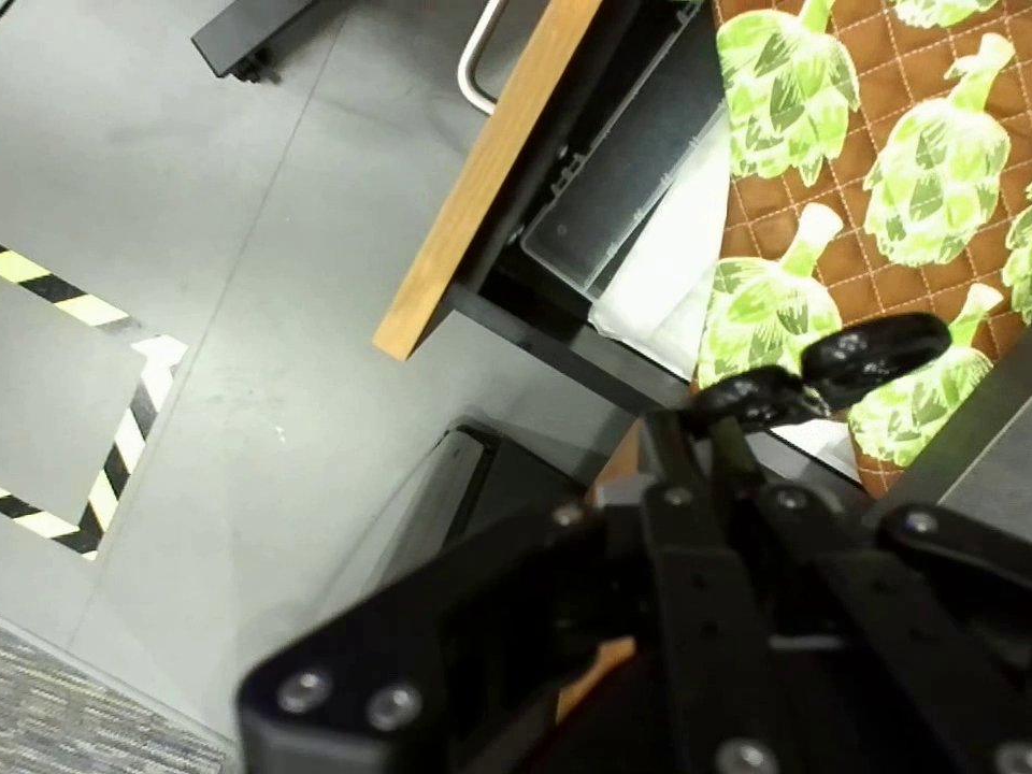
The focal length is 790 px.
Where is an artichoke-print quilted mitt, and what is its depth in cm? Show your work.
Location: (784, 62)
Opposite edges: (726, 103), (858, 86)
Apparent size = sqrt((858 - 726)^2 + (103 - 86)^2) = 133 px
Actual size ≈ 5.9 cm
Distance from the camera = focal length * actual size / apparent size = 790 * 5.9 / 133 = 35.0 cm
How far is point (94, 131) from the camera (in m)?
1.182
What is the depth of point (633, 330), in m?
0.443
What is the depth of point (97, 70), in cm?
115.2
